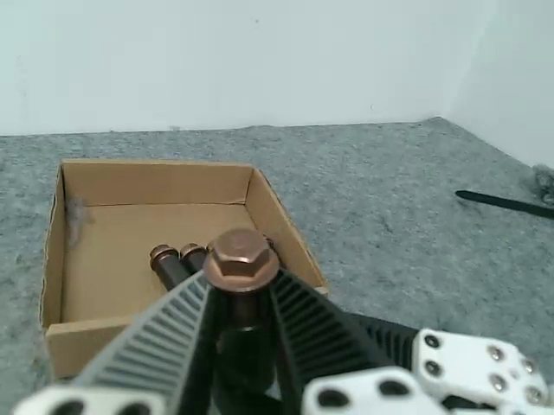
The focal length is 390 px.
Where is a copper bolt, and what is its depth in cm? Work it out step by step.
Location: (241, 264)
Edges: (210, 282), (267, 244)
Size in pixels = √((267 − 210)² + (282 − 244)²) = 69 px
True size ≈ 2.1 cm
Depth = focal length × true size ÷ size in pixels = 390 × 2.1 ÷ 69 = 11.9 cm
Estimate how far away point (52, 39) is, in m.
0.427
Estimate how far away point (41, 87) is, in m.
0.451
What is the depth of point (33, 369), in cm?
23.3
